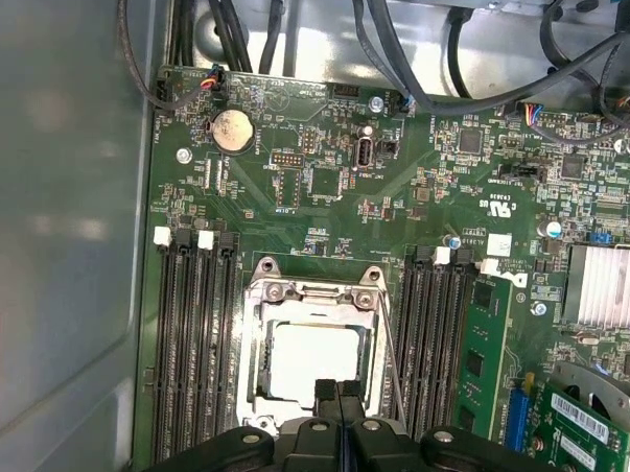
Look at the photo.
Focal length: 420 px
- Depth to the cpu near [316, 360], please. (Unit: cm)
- I'd say 21.1 cm.
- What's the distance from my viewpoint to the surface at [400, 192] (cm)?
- It's 21.7 cm away.
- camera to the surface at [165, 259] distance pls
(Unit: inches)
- It's roughly 8.1 in from the lens.
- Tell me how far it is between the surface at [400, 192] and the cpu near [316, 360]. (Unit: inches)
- Close to 3.8 in.
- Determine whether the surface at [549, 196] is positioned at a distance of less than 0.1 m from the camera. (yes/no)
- No
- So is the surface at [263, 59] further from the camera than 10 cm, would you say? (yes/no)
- Yes
